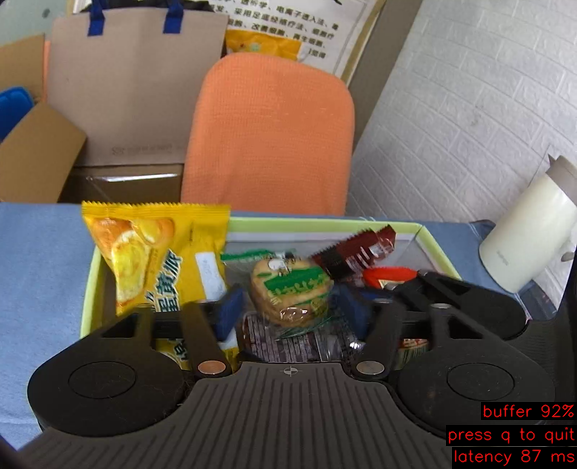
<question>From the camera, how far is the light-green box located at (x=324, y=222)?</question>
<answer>0.216 m.</answer>
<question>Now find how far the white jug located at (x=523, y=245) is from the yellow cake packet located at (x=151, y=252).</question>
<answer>0.529 m.</answer>
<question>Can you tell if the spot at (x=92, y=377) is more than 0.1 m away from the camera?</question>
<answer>Nope.</answer>
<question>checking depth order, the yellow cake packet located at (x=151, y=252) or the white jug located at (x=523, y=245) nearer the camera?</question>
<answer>The yellow cake packet.</answer>
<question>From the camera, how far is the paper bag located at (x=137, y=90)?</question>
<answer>0.470 m.</answer>
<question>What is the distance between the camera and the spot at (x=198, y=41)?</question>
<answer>0.463 m.</answer>
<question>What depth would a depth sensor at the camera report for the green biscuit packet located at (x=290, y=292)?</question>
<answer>0.146 m.</answer>
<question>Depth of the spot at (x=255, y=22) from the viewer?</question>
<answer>0.633 m.</answer>
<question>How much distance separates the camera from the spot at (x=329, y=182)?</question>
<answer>0.630 m.</answer>
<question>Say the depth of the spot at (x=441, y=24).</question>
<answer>0.584 m.</answer>
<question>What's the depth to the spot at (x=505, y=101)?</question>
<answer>0.458 m.</answer>
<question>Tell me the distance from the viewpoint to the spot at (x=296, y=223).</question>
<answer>0.207 m.</answer>
